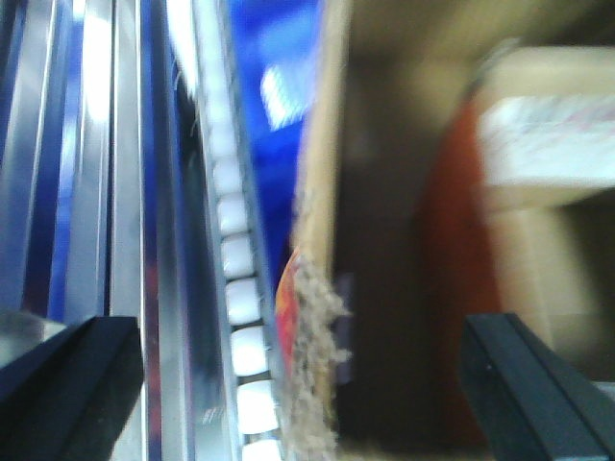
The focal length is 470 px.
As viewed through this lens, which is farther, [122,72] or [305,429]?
[122,72]

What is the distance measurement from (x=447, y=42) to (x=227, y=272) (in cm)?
24.7

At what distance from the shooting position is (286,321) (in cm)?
15.1

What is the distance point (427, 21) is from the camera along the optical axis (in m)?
0.354

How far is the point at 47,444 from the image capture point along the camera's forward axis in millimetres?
73

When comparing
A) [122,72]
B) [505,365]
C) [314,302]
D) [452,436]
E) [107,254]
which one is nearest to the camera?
[505,365]

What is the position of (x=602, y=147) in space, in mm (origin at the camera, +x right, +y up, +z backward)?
(152, 31, -237)

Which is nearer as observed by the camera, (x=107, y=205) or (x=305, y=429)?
(x=305, y=429)

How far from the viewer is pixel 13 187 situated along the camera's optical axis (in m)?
0.382

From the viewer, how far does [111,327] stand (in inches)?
3.91

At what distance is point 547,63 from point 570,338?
181 millimetres

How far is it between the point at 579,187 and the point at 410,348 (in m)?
0.143

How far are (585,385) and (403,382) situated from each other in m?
0.231

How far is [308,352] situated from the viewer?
0.126m

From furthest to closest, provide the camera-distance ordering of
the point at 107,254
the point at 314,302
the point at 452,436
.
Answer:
the point at 107,254
the point at 452,436
the point at 314,302

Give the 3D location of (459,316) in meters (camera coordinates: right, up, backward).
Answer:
(0.084, -0.055, -0.244)

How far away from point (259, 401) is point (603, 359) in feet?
0.706

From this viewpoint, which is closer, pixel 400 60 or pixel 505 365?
pixel 505 365

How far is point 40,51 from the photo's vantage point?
0.475 m

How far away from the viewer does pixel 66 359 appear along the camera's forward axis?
0.295 feet

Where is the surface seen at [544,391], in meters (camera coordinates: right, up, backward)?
(0.041, -0.030, -0.079)

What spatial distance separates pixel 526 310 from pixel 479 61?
10.70 inches

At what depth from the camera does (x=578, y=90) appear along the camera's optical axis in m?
0.210
